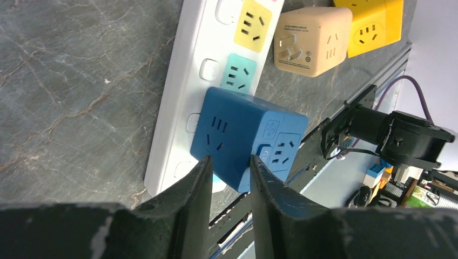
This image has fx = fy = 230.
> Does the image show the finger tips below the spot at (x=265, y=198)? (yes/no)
No.
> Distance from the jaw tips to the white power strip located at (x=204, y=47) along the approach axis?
About 6.8 cm.
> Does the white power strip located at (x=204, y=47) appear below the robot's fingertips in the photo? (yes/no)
No.
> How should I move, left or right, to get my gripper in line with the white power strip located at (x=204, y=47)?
Left.
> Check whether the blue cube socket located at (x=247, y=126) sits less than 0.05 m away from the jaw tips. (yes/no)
Yes.
